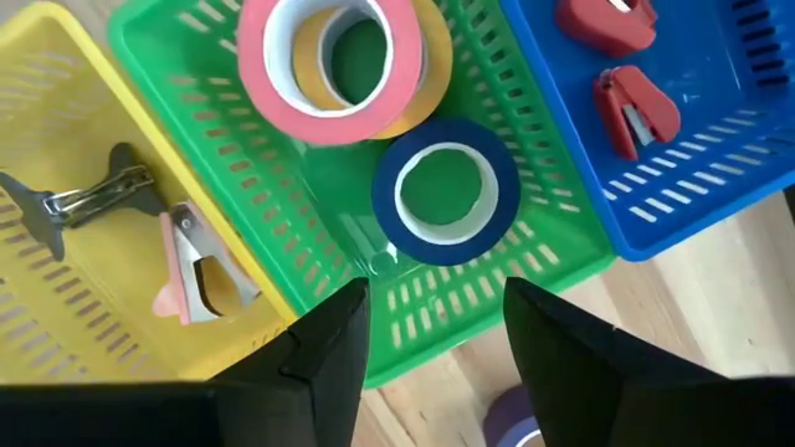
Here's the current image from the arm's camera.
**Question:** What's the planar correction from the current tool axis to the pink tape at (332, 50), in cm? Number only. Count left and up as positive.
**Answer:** [+4.0, +6.5]

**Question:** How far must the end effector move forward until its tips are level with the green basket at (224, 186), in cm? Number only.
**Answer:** 3.7

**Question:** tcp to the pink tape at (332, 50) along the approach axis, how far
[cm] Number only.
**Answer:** 8.3

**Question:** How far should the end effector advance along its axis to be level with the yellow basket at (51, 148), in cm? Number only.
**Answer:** 8.6

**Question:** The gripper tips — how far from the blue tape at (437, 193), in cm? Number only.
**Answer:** 8.7

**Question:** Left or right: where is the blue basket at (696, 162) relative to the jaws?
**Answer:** right

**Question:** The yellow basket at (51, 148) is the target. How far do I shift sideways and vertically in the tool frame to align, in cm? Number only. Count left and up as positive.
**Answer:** [+17.1, +2.4]

